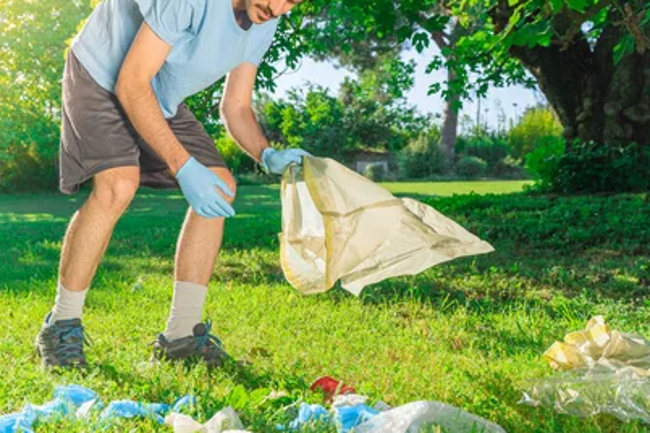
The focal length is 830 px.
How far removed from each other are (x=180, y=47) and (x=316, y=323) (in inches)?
64.5

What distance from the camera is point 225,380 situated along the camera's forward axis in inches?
118

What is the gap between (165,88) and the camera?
10.7ft

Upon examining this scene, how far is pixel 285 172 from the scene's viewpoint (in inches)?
130

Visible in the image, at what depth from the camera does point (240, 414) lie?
2.41 meters

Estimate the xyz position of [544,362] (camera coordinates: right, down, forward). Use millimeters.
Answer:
(868, 579, 3373)

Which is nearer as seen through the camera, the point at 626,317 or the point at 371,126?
the point at 626,317

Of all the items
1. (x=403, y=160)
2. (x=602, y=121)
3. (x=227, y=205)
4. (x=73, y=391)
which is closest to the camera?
(x=73, y=391)

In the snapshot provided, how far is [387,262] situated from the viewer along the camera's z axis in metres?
3.17

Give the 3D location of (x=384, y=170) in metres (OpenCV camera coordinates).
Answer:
(1.37, -1.07, 19.33)

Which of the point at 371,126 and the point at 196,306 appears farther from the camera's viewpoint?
the point at 371,126

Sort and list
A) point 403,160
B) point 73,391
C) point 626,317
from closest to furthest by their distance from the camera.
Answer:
point 73,391
point 626,317
point 403,160

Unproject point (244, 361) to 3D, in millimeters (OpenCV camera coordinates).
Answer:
(-322, 579, 3351)

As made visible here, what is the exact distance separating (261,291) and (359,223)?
2.14 metres

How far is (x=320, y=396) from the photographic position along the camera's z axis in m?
2.76

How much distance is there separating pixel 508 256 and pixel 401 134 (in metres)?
14.4

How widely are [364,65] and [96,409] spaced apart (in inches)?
789

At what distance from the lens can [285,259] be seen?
133 inches

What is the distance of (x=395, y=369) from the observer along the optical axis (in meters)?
3.25

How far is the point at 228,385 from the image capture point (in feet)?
9.56

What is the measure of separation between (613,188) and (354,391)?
6693mm

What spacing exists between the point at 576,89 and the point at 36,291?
6357 millimetres
